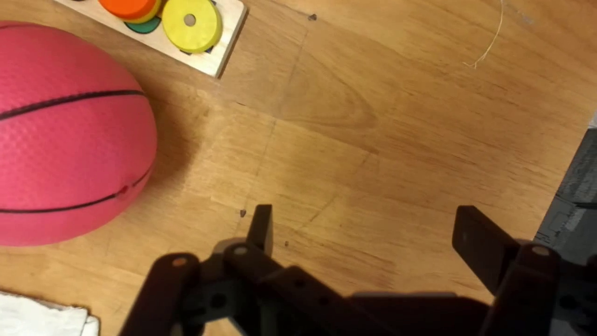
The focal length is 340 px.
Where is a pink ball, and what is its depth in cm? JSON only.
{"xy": [79, 138], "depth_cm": 15.8}
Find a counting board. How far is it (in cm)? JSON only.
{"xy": [208, 61], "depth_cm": 23.2}
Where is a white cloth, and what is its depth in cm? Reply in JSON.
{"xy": [31, 318], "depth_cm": 26.9}
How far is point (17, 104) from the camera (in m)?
0.141
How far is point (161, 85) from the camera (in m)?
0.245
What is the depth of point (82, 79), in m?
0.163
